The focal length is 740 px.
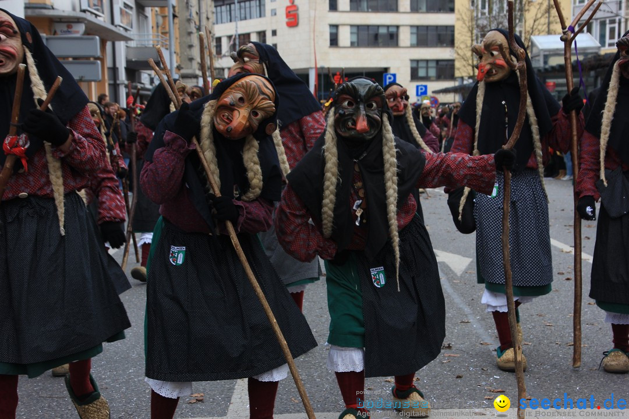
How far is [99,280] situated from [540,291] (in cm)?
276

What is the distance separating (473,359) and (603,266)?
109 centimetres

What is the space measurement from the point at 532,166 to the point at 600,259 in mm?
726

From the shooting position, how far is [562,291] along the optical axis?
7.11 meters

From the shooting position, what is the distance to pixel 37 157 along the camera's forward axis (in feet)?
11.2

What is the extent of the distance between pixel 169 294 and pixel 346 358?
35.7 inches

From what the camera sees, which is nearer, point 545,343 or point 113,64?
point 545,343

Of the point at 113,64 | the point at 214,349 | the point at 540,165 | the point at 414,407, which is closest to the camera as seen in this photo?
the point at 214,349

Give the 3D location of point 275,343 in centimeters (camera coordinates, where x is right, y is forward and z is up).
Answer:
(-18, 336, -61)

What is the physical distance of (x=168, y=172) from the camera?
126 inches

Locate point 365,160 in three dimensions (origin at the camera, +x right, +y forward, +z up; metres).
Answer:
(0.24, 3.53, 0.23)

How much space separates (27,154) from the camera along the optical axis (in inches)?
131

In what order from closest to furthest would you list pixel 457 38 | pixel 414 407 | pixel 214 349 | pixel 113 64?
1. pixel 214 349
2. pixel 414 407
3. pixel 113 64
4. pixel 457 38

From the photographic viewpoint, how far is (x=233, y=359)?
3.26 metres

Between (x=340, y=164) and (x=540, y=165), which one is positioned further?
(x=540, y=165)

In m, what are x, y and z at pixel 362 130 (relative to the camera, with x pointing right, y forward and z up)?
(0.22, 3.42, 0.36)

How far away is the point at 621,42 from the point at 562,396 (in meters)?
2.12

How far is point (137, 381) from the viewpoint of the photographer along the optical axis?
15.7ft

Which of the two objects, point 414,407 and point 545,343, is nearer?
point 414,407

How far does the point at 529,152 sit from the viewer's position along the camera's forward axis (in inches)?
186

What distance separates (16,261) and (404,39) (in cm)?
6110

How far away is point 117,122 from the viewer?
10.0 meters

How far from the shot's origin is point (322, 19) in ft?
198
